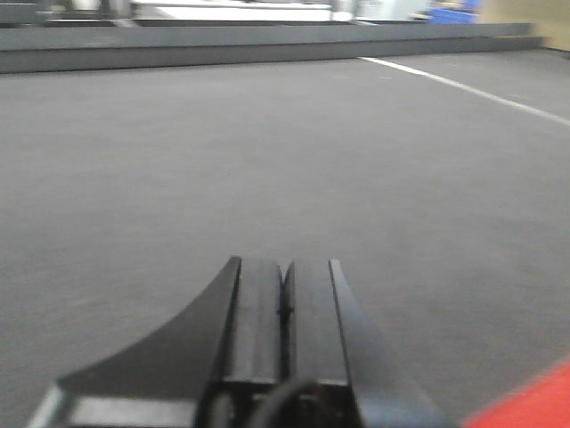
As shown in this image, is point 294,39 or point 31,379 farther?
point 294,39

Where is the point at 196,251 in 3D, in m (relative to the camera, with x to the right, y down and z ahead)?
(-0.065, 0.047, 0.368)

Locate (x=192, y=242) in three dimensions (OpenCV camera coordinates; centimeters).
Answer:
(-7.0, 4.1, 37.9)

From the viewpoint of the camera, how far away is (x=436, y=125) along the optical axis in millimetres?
720

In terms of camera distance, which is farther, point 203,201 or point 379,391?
point 203,201

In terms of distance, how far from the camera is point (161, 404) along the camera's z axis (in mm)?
63

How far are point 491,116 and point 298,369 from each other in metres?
0.812

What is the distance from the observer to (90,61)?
87.3cm

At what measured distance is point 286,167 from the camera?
538 millimetres

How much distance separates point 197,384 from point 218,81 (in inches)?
33.49

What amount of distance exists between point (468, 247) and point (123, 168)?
37.0 centimetres

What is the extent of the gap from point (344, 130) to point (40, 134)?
418 millimetres

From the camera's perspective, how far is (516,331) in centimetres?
31.3

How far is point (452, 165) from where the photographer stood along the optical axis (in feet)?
1.901

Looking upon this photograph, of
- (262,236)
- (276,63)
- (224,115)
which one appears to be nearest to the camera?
(262,236)

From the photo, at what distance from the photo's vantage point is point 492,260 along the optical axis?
387 millimetres

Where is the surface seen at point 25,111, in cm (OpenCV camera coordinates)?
(-36.0, -11.9, 64.3)

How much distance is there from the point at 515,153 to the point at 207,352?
2.155 feet

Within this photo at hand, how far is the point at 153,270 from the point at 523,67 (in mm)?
1236

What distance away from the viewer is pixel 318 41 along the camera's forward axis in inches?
43.48

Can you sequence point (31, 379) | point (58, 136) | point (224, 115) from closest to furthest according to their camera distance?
point (31, 379) < point (58, 136) < point (224, 115)

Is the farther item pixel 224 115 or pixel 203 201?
pixel 224 115

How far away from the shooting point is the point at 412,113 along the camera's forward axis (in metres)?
0.771
